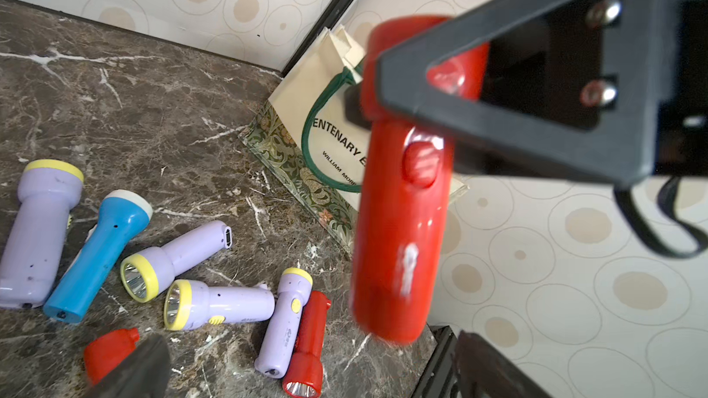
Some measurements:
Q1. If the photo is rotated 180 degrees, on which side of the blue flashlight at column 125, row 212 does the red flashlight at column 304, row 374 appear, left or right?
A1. Left

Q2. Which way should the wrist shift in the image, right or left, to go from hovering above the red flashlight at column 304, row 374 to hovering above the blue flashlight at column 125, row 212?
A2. Left

